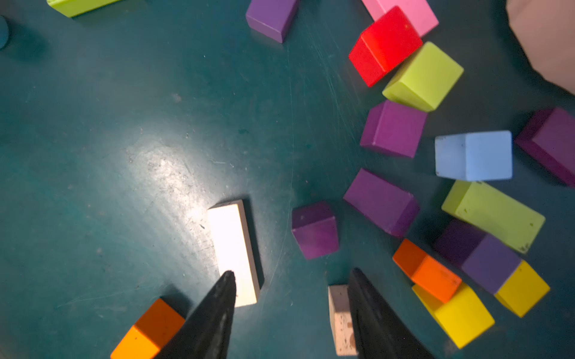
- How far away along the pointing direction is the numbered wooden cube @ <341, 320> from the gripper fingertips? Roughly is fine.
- 2 cm
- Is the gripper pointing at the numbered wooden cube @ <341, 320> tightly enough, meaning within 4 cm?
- No
